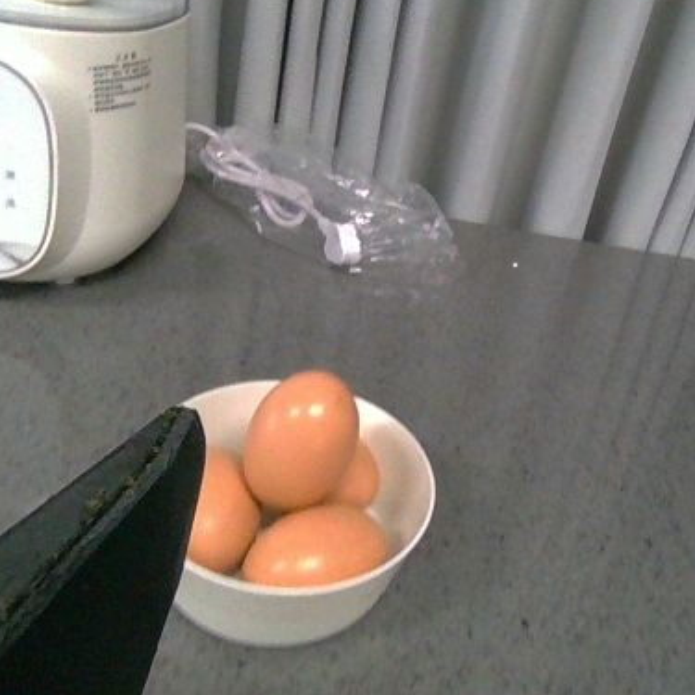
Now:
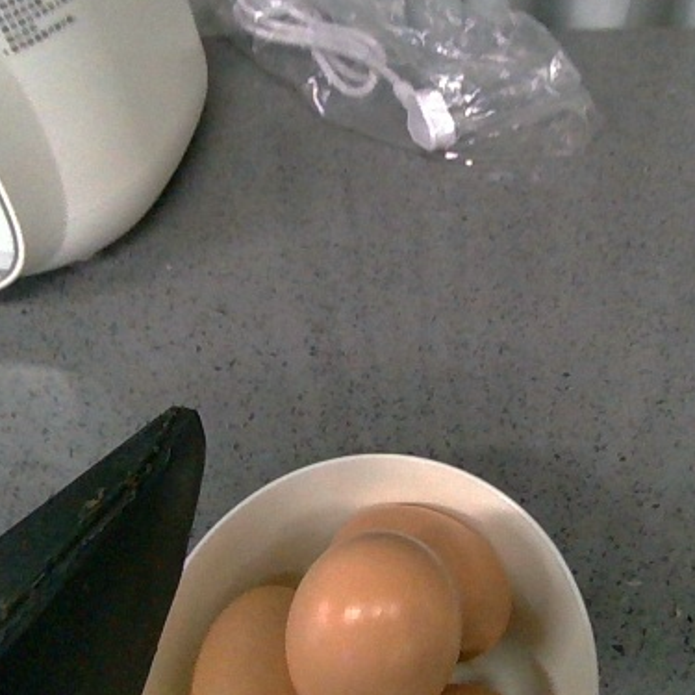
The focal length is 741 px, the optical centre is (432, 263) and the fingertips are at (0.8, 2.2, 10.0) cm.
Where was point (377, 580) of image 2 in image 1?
[311, 397]
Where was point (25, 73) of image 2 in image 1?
[97, 126]
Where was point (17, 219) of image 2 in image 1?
[54, 221]
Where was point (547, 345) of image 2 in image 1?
[412, 384]
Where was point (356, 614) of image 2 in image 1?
[295, 413]
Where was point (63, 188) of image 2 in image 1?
[87, 213]
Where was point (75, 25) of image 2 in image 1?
[134, 107]
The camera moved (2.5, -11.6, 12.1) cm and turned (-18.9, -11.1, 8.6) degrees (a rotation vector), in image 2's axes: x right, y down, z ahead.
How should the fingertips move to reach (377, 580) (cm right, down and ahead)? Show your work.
Match in image 1: (311, 397)
Lens distortion: small
Without the rotation = (311, 397) rotated by (18.9, 11.1, -8.6) degrees = (459, 156)
Parallax in y = 156 - 580 = -424 px
Pixels from centre = 156 - 263 = -107 px
Depth = (focal length * move down - pixels from centre * move ahead) / parallax = (741 * (-11.6) - (-107) * 12.1) / (-424) = (-8595.6 - (-1294.7)) / (-424) = -7300.9 / (-424) = 17.2 cm
Right of the camera = (x - centre x) * depth / focal length = (377 - 432) * 17.2 / 741 = -1.3 cm
Down from the camera = (y - centre y) * depth / focal length = (580 - 263) * 17.2 / 741 = 7.4 cm
From the fingertips = (right, down, depth) - fingertips = (-1.3, 7.4, 17.2) - (0.8, 2.2, 10.0) = (-2.1, 5.2, 7.2) cm
Between the fingers? no
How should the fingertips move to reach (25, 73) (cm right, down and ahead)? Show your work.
Match in image 1: (97, 126)
Lens distortion: small
Without the rotation = (97, 126) rotated by (18.9, 11.1, -8.6) degrees = (196, -86)
Parallax in x = 196 - 25 = 171 px
Pixels from centre = 196 - 432 = -236 px
Depth = (focal length * move right - pixels from centre * move ahead) / parallax = (741 * 2.5 - (-236) * 12.1) / 171 = (1852.5 - (-2855.6)) / 171 = 4708.1 / 171 = 27.5 cm
Right of the camera: about -15.3 cm
Down from the camera: about -7.1 cm
From the fingertips = (right, down, depth) - fingertips = (-15.3, -7.1, 27.5) - (0.8, 2.2, 10.0) = (-16.1, -9.3, 17.5) cm
Between the fingers? no
